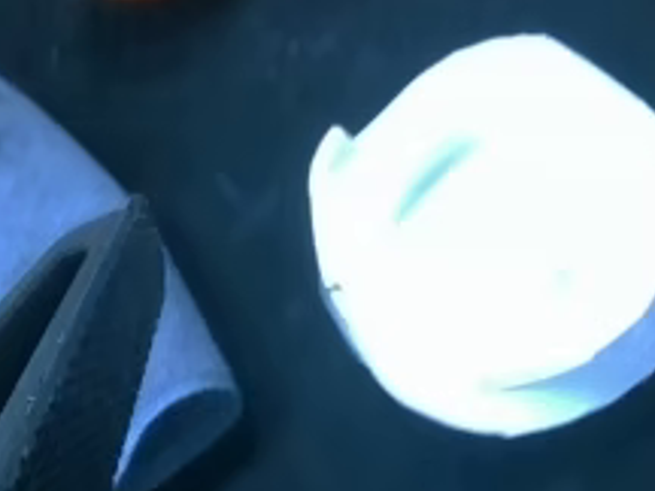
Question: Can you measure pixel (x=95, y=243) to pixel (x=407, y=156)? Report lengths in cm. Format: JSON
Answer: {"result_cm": 16.4}

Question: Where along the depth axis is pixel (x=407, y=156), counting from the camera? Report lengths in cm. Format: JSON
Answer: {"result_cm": 27.0}

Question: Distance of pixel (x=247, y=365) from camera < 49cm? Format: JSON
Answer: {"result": true}

